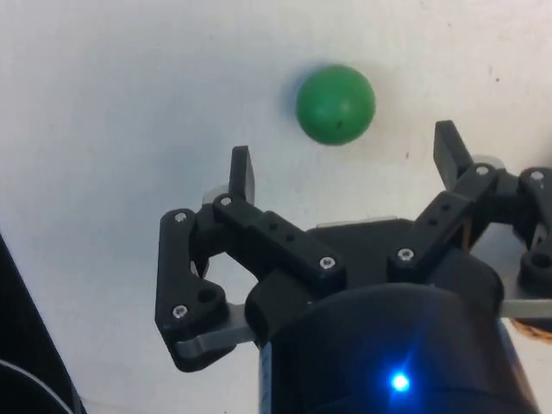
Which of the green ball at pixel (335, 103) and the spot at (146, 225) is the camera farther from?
The spot at (146, 225) is further.
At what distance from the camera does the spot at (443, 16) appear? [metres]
0.283 metres or so.
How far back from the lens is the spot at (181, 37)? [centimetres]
29.6 centimetres or so.
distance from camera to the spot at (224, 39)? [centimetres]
About 29.6 centimetres.
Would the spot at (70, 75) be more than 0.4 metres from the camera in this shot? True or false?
false
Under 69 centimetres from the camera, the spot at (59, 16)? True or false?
true
